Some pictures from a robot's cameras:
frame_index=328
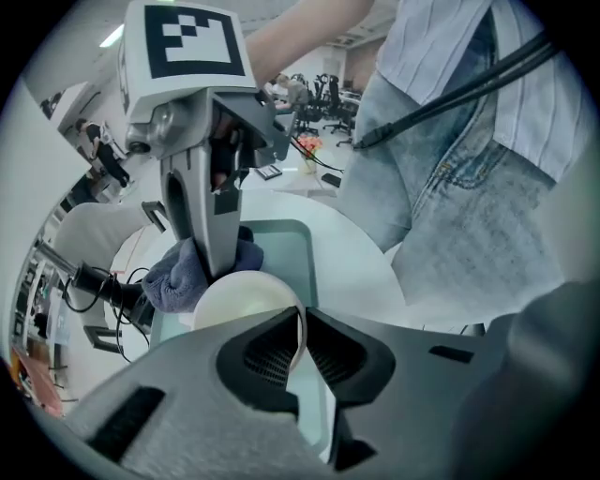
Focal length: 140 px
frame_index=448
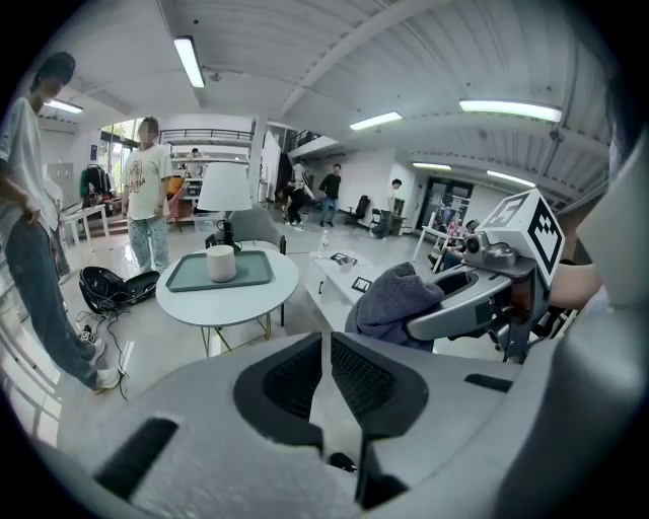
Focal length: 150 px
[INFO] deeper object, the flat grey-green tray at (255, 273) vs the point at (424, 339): The flat grey-green tray at (255, 273).
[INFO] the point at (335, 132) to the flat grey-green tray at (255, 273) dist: 474 cm.
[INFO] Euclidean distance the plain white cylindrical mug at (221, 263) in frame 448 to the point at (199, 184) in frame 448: 365 cm.
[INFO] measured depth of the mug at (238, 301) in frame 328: 12 cm.
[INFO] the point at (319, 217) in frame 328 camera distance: 26 cm.
